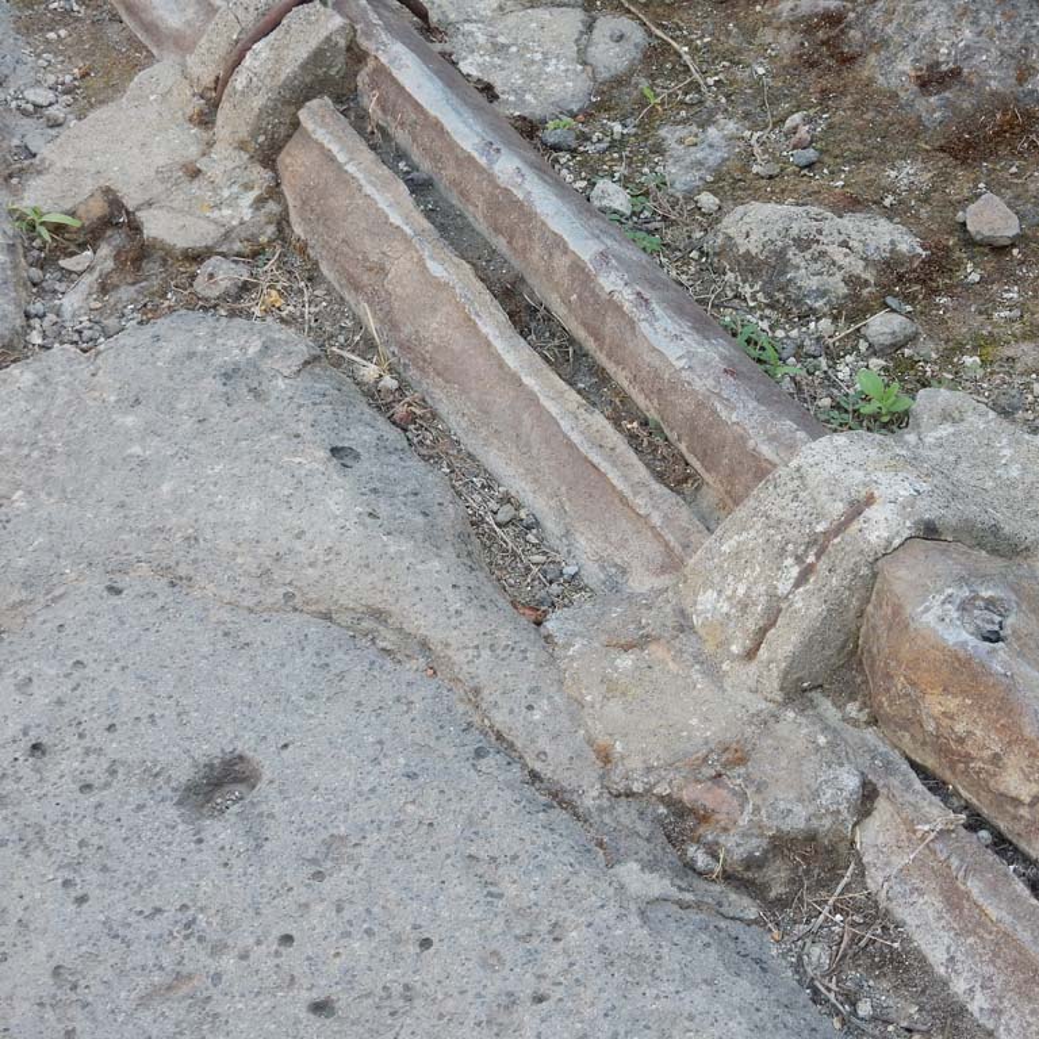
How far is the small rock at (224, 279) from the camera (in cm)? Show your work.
Endpoints: (194, 278), (250, 278)
Real size: about 5.5 cm
Apparent size = 250 - 194 = 56 px
Focal length: about 2840 px
Depth = focal length * real size / apparent size = 2840 * 5.5 / 56 = 278.9 cm
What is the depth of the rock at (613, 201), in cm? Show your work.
Endpoints: (591, 188), (632, 212)
Real size: about 4.1 cm
Apparent size = sqrt((632 - 591)^2 + (212 - 188)^2) = 48 px
Depth = focal length * real size / apparent size = 2840 * 4.1 / 48 = 242.6 cm
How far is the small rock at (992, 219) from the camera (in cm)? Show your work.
Endpoints: (963, 221), (1019, 221)
Real size: about 5.7 cm
Apparent size = 1019 - 963 = 56 px
Depth = focal length * real size / apparent size = 2840 * 5.7 / 56 = 289.1 cm
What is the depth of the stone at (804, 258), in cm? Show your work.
Endpoints: (709, 238), (919, 265)
Real size: about 17.9 cm
Apparent size = sqrt((919 - 709)^2 + (265 - 238)^2) = 212 px
Depth = focal length * real size / apparent size = 2840 * 17.9 / 212 = 239.8 cm
